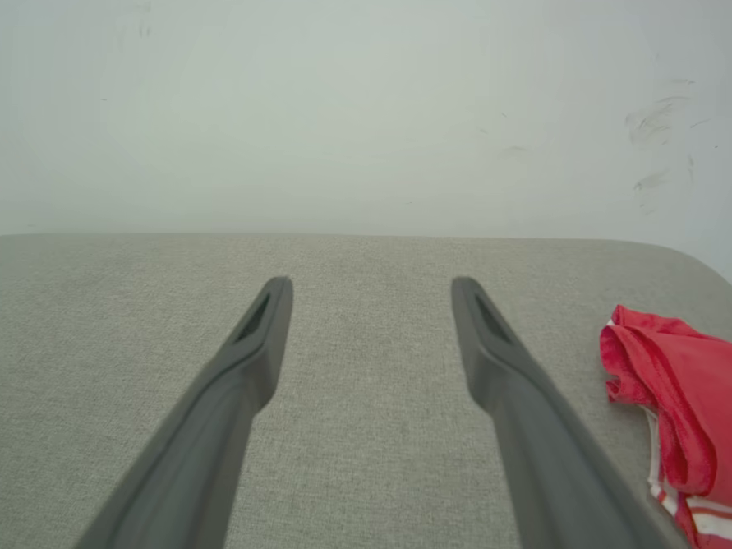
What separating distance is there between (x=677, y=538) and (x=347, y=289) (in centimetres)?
30.2

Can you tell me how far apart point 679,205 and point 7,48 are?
1088mm

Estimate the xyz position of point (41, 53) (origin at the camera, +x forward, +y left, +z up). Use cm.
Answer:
(61.1, 51.3, 35.0)

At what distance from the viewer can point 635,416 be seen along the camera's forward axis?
0.273 meters

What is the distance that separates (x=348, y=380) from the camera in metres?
0.307

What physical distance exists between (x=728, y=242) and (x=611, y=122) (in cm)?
29.4

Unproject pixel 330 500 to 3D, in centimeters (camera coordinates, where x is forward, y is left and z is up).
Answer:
(23.7, 2.1, -13.2)

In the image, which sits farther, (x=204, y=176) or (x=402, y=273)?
(x=204, y=176)

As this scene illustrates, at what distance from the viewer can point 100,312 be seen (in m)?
0.396

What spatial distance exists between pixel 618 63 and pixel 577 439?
63.1 centimetres

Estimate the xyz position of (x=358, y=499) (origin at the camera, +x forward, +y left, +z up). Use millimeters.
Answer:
(237, 4, -131)

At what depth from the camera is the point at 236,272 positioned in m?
0.451

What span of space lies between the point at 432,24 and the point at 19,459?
0.620 m

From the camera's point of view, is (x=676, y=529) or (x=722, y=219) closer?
(x=676, y=529)

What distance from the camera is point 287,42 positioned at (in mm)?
562

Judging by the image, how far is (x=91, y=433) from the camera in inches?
10.95

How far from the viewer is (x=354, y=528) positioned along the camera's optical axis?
0.225 metres

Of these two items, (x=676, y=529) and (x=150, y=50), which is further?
(x=150, y=50)

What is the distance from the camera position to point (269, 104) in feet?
2.001

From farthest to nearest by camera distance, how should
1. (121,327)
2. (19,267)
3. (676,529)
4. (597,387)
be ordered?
1. (19,267)
2. (121,327)
3. (597,387)
4. (676,529)

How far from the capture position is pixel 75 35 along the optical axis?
592mm

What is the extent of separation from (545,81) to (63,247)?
70.1 cm

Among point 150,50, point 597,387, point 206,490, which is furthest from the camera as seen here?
point 150,50
